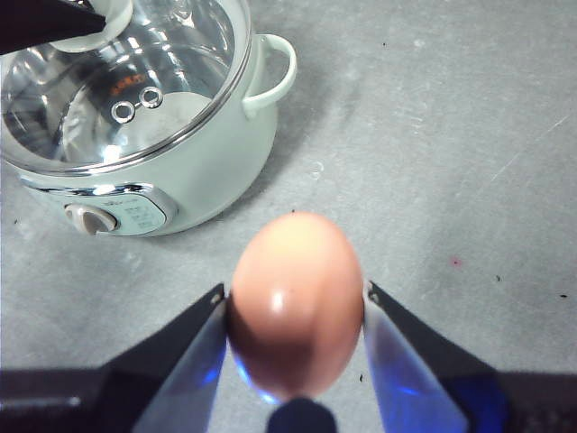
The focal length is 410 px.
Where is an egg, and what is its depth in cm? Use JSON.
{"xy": [295, 299], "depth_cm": 10.7}
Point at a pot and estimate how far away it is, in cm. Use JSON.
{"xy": [139, 125], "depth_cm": 44.1}
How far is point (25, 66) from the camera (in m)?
0.368
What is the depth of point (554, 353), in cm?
33.0
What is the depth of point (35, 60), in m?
0.375
